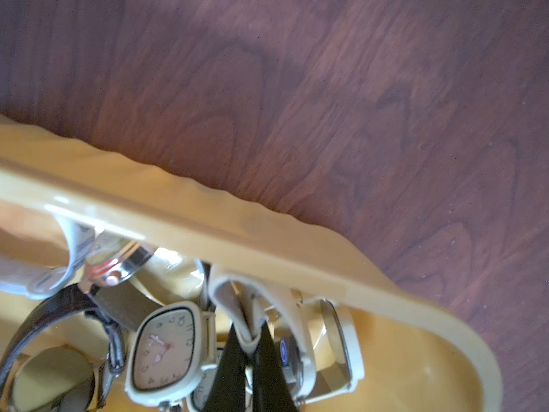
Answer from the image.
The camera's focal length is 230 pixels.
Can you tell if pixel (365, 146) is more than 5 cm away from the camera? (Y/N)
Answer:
Y
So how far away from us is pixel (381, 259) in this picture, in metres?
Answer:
0.135 m
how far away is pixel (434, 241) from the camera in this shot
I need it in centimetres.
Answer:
13.5 cm
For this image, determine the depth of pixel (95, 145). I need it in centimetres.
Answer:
9.3 cm
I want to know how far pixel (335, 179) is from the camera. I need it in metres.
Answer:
0.114 m
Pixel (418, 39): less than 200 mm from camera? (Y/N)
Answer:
Y
